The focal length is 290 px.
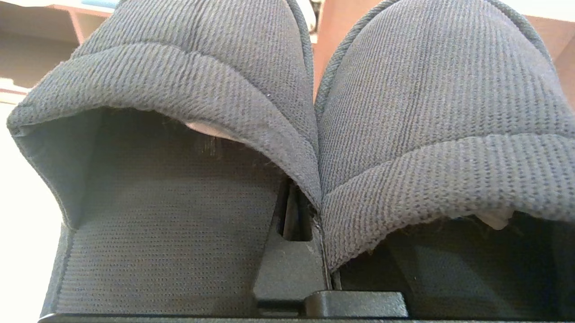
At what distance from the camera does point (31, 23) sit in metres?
1.431

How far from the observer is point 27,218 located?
0.803 meters

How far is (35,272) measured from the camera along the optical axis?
702 millimetres

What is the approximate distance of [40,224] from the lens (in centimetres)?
79.7

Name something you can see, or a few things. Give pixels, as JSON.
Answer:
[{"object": "slippers", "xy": [314, 134]}]

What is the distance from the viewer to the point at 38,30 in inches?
57.04

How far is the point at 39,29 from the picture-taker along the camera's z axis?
144.5 cm
